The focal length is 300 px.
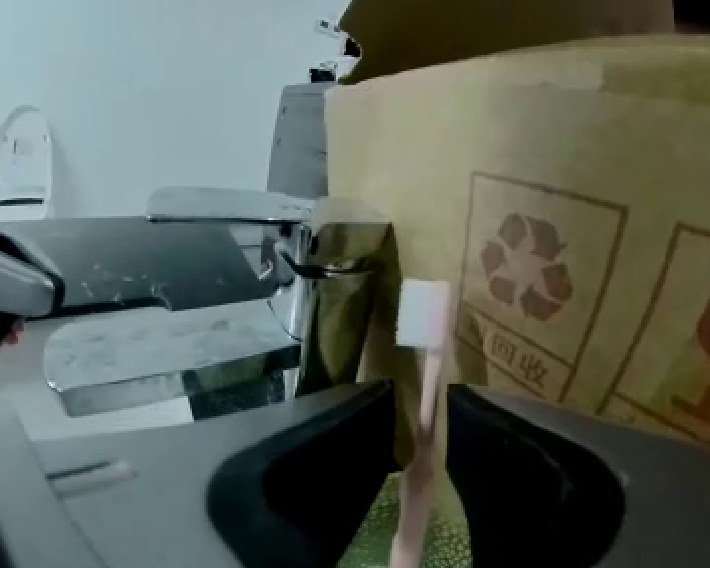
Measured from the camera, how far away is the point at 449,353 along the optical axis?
0.399ft

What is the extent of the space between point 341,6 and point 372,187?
241.7cm

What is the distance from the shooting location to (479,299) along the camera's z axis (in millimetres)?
98

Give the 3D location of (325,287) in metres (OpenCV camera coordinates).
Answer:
(-0.014, 0.002, 0.139)

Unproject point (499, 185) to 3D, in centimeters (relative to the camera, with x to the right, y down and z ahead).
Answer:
(4.2, -2.9, 7.8)

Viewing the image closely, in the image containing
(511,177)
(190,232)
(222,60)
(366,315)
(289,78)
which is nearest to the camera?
(511,177)

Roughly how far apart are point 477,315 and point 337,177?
132 millimetres

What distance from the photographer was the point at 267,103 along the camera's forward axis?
1.849 meters

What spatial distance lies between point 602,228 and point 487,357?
62 mm

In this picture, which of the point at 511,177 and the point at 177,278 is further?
the point at 177,278

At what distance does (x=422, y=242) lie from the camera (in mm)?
120

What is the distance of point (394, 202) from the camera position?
133 mm

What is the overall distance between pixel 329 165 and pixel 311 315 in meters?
0.109

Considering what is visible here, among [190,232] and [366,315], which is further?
[190,232]

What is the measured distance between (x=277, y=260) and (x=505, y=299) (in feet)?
0.345

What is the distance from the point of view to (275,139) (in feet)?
2.814

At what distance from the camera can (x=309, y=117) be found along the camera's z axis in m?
0.672

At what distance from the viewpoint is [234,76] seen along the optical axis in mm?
1659

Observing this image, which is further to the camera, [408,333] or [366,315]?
[366,315]

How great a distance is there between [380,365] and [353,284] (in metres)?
0.065

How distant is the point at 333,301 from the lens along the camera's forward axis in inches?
5.73

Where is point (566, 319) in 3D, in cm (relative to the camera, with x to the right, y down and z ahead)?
(5.6, 1.1, 6.8)

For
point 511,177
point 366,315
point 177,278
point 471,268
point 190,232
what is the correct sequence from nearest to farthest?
1. point 511,177
2. point 471,268
3. point 366,315
4. point 177,278
5. point 190,232
